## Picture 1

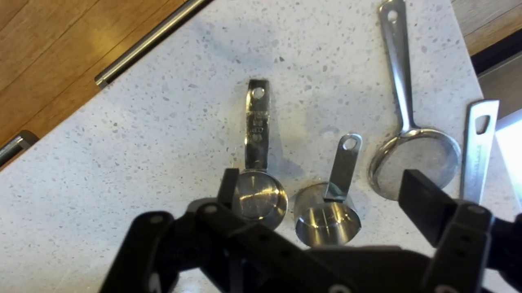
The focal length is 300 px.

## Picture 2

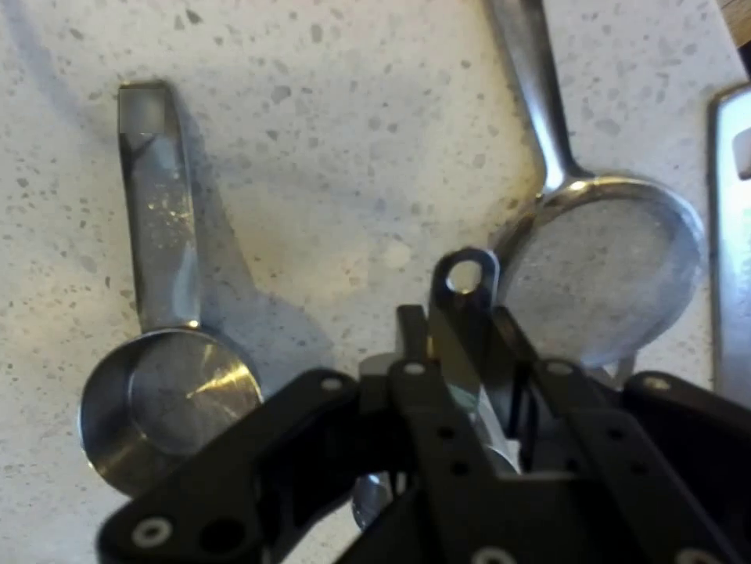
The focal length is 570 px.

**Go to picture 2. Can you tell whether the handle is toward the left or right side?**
Left.

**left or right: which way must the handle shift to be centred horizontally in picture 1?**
Left.

